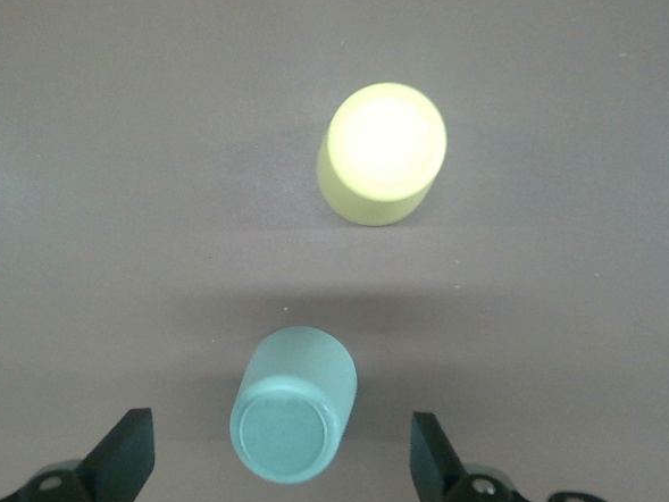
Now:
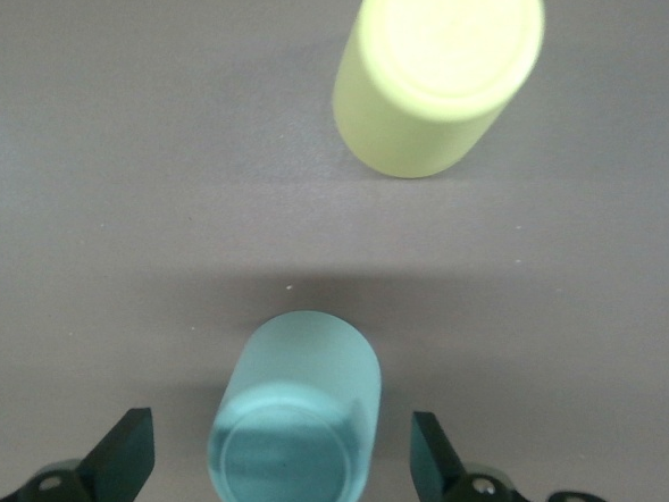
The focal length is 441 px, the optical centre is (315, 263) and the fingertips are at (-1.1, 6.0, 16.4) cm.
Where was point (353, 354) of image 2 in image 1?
[335, 358]
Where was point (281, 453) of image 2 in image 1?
[281, 425]
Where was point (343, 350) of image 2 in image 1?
[327, 354]
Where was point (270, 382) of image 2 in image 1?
[273, 376]
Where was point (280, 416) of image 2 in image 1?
[281, 399]
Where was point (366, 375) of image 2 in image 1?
[343, 373]
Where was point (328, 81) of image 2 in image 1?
[313, 155]
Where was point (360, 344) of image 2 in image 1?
[340, 351]
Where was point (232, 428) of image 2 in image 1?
[246, 408]
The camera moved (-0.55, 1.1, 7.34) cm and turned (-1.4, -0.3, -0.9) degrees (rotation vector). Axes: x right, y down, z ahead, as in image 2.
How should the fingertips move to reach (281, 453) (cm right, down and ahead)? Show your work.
In image 1: (281, 425)
Lens distortion: small
Corrected for the turn = (281, 425) rotated by (1.4, 0.3, 0.9) degrees = (281, 412)
Shift in y = 412 - 453 = -41 px
Pixels from centre = 412 - 263 = 149 px
Depth = (focal length * move down - pixels from centre * move ahead) / shift = (441 * 1.1 - 149 * 7.34) / (-41) = (485.1 - 1093.66) / (-41) = -608.56 / (-41) = 14.8 cm
Right of the camera = (x - centre x) * depth / focal length = (281 - 315) * 14.8 / 441 = -1.1 cm
Down from the camera = (y - centre y) * depth / focal length = (453 - 263) * 14.8 / 441 = 6.4 cm
From the fingertips = (right, down, depth) - fingertips = (-1.1, 6.4, 14.8) - (-1.1, 6.0, 16.4) = (0.0, 0.4, -1.6) cm
If I closed now, would that point be between the fingertips? yes
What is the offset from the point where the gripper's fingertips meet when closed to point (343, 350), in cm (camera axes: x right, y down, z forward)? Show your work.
In image 1: (327, 354)
Lens distortion: small, but the shift is too small to rely on once the turn is undone
Depth by eye ≈ 19.0 cm
Right of the camera = (x - centre x) * depth / focal length = (343 - 315) * 19.0 / 441 = 1.2 cm
Down from the camera = (y - centre y) * depth / focal length = (350 - 263) * 19.0 / 441 = 3.7 cm
From the fingertips = (right, down, depth) - fingertips = (1.2, 3.7, 19.0) - (-1.1, 6.0, 16.4) = (2.3, -2.3, 2.6) cm
If I closed now, would that point be between the fingertips? no
